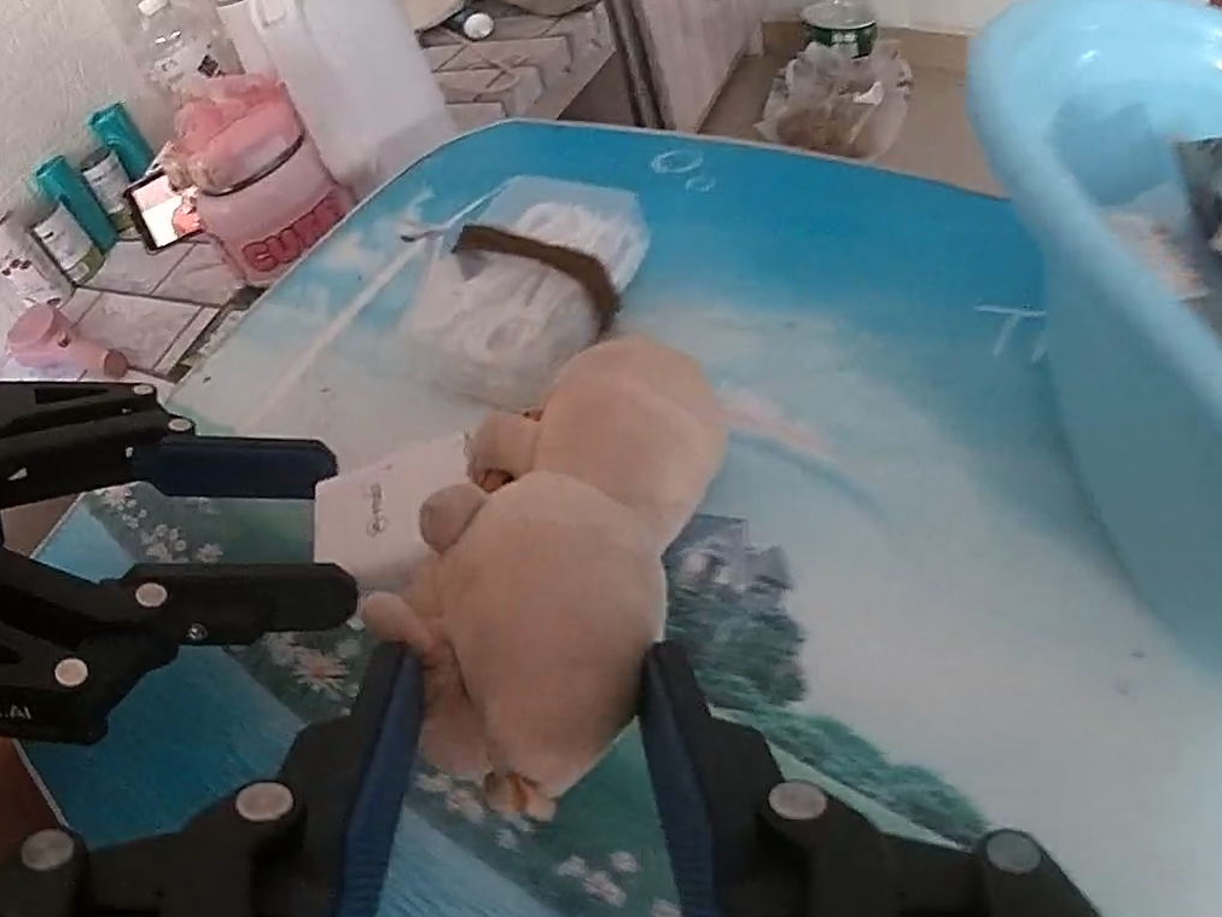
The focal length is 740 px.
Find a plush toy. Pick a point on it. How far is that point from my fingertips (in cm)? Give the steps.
Where the fingertips would meet: at (537, 672), depth: about 12.9 cm
Plush toy: at (536, 609), depth: about 11.6 cm
Forward = object depth - fingertip depth = 11.6 - 12.9 = -1.3 cm
Right of the fingertips: about 0.0 cm
Down from the fingertips: about -1.4 cm
Straight-line distance = sqrt(forward^2 + right^2 + down^2) = sqrt((-1.3)^2 + 0.0^2 + (-1.4)^2) = 1.9 cm
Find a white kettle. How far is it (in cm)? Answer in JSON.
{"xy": [321, 19], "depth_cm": 41.0}
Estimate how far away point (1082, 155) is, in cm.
15.9
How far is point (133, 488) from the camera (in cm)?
25.8
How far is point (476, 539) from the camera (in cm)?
12.6
